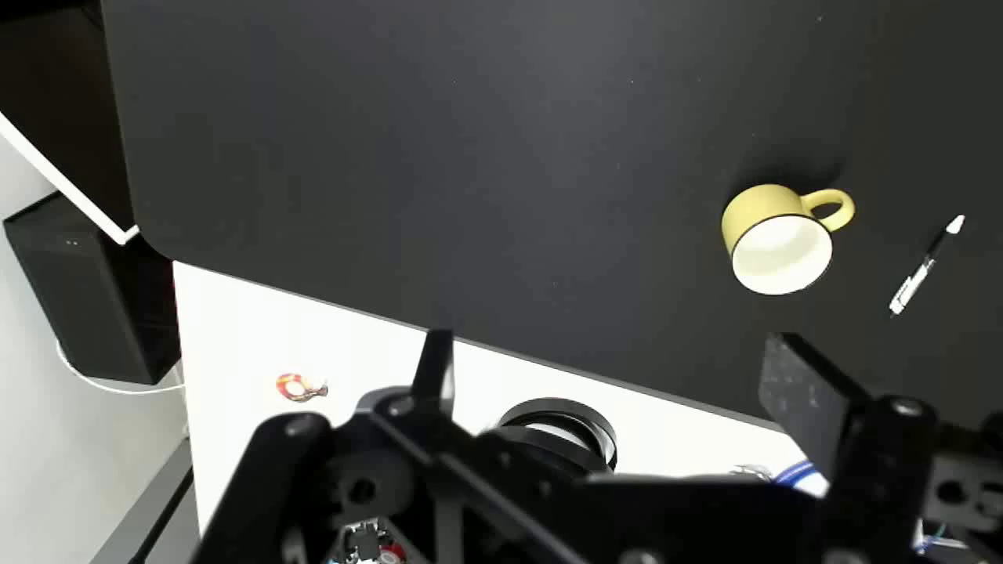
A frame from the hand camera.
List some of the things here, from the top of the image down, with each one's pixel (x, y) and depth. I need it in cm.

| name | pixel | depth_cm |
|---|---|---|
| yellow mug | [774, 243] | 57.3 |
| black and white pen | [908, 288] | 67.2 |
| black speaker | [110, 306] | 126.5 |

